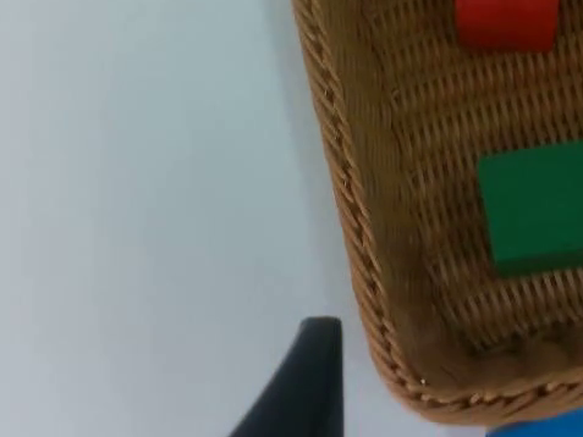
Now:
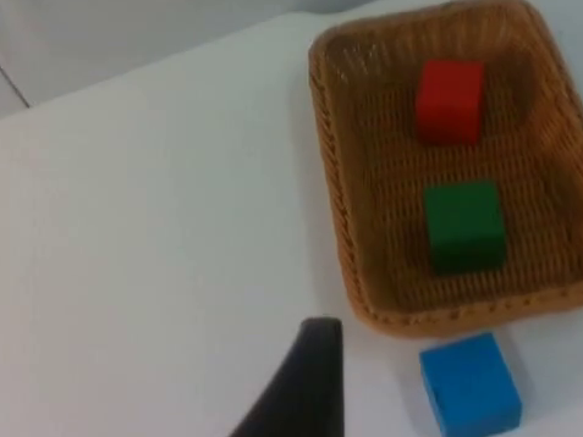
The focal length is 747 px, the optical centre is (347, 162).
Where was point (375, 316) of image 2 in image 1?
[417, 396]
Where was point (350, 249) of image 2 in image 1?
[368, 275]
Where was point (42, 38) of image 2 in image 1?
out of view
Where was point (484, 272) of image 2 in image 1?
[572, 269]
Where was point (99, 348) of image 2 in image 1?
[36, 389]
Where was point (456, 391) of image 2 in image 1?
out of view
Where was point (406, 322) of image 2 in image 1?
[465, 403]
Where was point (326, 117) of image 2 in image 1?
[316, 38]
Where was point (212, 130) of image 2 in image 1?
[154, 38]
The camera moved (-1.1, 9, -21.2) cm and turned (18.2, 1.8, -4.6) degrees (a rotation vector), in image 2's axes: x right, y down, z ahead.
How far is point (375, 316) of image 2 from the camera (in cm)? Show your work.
Same point in image 1: (417, 396)
Lens distortion: small
Corrected for the turn = (417, 396) rotated by (-18.2, -1.8, 4.6) degrees = (370, 701)
Parallax in y = 701 − 316 = 385 px
Pixels from centre = 701 − 162 = 539 px
Depth = (focal length × move down − pixels from centre × move ahead) / parallax = (747 × 9 − 539 × (-21.2)) / 385 = (6723 − (-11426.8)) / 385 = 18149.8 / 385 = 47.1 cm
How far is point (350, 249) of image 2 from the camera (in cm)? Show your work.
Same point in image 1: (368, 275)
Lens distortion: small
Corrected for the turn = (368, 275) rotated by (-18.2, -1.8, 4.6) degrees = (325, 540)
Parallax in y = 540 − 249 = 291 px
Pixels from centre = 540 − 162 = 378 px
Depth = (focal length × move down − pixels from centre × move ahead) / parallax = (747 × 9 − 378 × (-21.2)) / 291 = (6723 − (-8013.6)) / 291 = 14736.6 / 291 = 50.6 cm
